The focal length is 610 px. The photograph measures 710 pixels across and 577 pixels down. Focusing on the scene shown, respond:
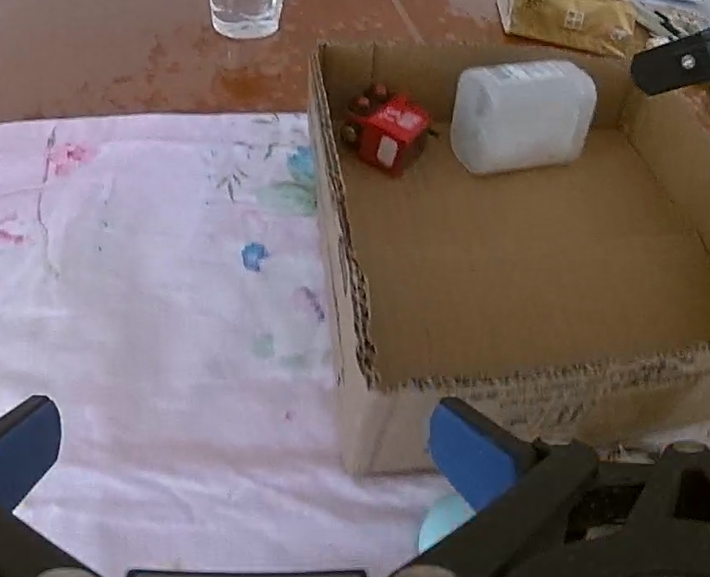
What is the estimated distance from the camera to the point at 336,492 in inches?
9.66

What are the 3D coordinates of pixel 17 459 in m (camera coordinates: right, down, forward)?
(-0.068, 0.036, 0.108)

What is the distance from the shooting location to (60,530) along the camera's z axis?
0.697 feet

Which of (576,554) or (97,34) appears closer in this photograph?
(576,554)

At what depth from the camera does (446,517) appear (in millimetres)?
227

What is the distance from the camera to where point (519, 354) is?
29.1 cm

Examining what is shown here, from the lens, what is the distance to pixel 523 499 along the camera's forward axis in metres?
0.082

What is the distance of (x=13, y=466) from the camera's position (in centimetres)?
10.6

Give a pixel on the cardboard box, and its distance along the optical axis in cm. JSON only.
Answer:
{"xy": [565, 385], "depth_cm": 21.1}

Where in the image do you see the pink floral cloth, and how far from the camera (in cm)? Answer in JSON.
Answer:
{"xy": [56, 266], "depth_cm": 29.7}

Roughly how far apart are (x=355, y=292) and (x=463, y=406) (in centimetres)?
8.8

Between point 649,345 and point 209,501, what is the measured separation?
0.770ft

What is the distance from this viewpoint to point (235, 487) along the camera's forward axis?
240 mm

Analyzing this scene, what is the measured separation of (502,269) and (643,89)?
128 mm

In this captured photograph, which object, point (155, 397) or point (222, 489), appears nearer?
point (222, 489)

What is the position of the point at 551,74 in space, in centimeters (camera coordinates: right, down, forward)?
(12.5, -12.8, 34.8)

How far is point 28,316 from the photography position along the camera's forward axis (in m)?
0.274

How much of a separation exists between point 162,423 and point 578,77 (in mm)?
313

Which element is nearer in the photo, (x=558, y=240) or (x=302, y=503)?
(x=302, y=503)
